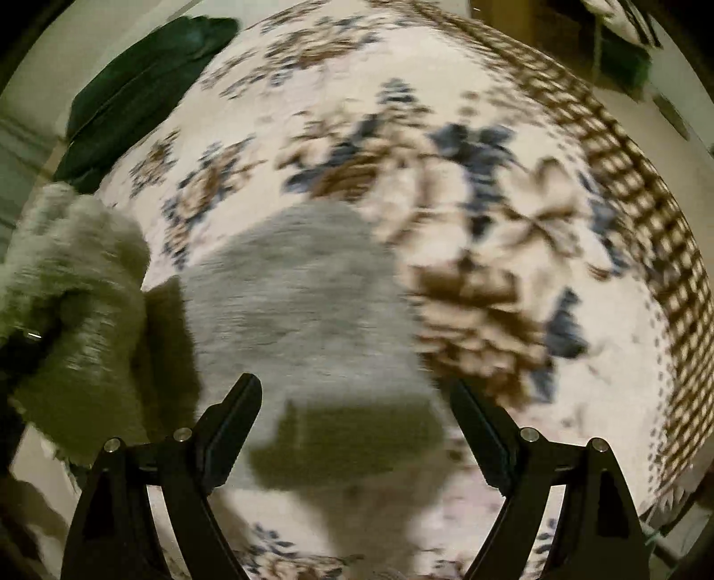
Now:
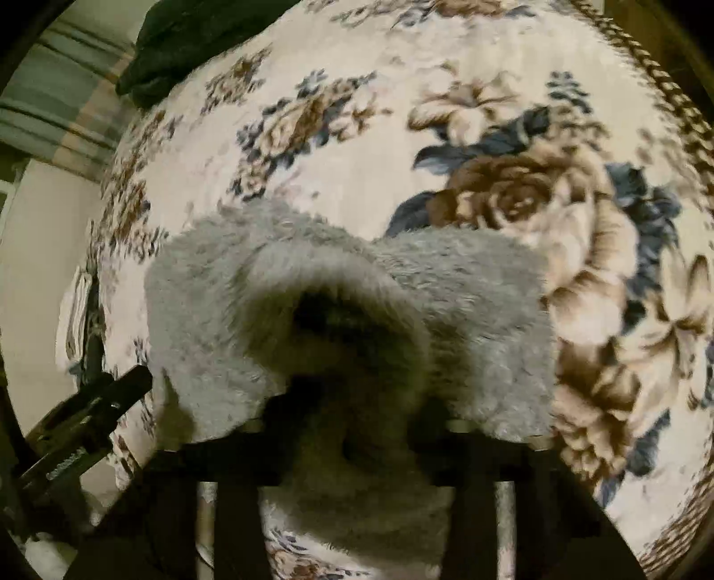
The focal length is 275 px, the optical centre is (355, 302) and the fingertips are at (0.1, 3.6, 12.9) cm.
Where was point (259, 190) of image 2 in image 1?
[184, 245]
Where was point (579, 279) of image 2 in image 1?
[415, 219]
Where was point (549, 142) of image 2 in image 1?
[378, 138]
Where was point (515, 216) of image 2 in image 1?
[355, 199]
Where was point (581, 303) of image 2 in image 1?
[423, 235]
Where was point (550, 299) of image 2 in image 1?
[392, 242]
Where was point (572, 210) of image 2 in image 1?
[397, 176]
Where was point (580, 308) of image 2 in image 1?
[422, 239]
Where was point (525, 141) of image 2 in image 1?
[360, 145]
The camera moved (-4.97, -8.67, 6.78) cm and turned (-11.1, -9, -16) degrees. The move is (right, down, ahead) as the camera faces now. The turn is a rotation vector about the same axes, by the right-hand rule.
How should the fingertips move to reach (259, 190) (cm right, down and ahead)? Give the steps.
In image 1: (184, 245)
Lens distortion: too large to triangulate
Depth by eye ~ 29.7 cm
Right of the camera ~ -11.5 cm
Down from the camera ~ -13.5 cm
Offset = (right, down, depth) - fingertips = (-11.5, -13.5, 29.7) - (0.1, 3.6, 12.9) = (-11.6, -17.1, 16.8) cm
Between the fingers? no
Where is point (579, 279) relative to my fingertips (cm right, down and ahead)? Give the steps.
In image 1: (415, 219)
Lens distortion: noticeable, but triangulation still works here
Without the rotation = (415, 219) rotated by (11.1, 9, 16) degrees = (501, 180)
Disparity in y = 180 - 279 = -99 px
Pixels from centre = 180 - 302 = -122 px
Depth = (focal length * move down - pixels from centre * move ahead) / disparity = (275 * (-8.67) - (-122) * 6.78) / (-99) = (-2384.25 - (-827.16)) / (-99) = -1557.09 / (-99) = 15.7 cm
Right of the camera ~ 17.1 cm
Down from the camera ~ -1.8 cm
Offset = (right, down, depth) - fingertips = (17.1, -1.8, 15.7) - (0.1, 3.6, 12.9) = (17.0, -5.4, 2.8) cm
Between the fingers? no
